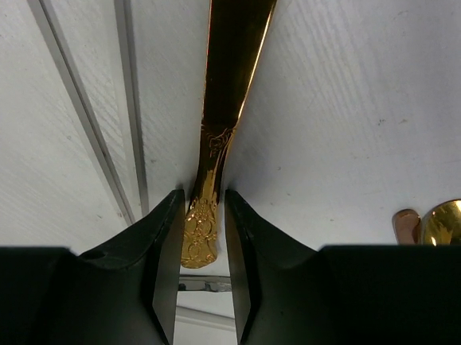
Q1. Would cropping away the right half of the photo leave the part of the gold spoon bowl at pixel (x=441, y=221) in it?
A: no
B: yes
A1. A: no

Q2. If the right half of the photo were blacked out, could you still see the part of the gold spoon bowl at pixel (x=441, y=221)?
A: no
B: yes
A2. A: no

